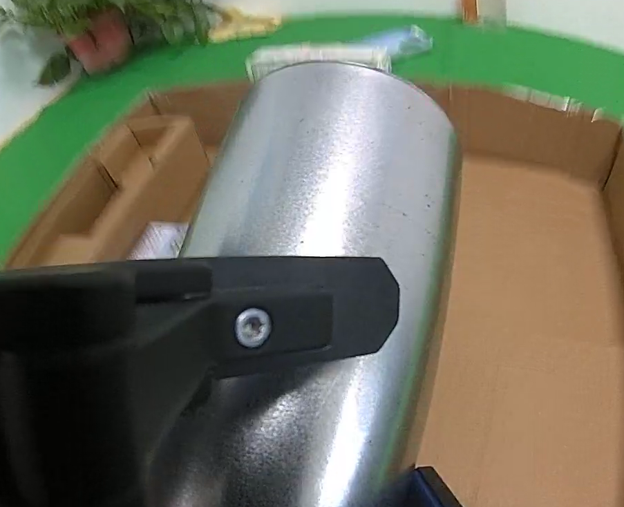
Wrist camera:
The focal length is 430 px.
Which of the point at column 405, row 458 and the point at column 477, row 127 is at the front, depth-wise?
the point at column 405, row 458

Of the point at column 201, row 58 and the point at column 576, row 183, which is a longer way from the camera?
the point at column 201, row 58

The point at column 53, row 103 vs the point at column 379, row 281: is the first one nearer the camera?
nope

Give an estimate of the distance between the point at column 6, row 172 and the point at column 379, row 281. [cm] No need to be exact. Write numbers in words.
seventy-seven centimetres

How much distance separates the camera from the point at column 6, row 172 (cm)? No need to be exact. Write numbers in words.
sixty centimetres

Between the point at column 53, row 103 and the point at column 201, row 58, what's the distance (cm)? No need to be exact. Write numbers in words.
thirty-eight centimetres

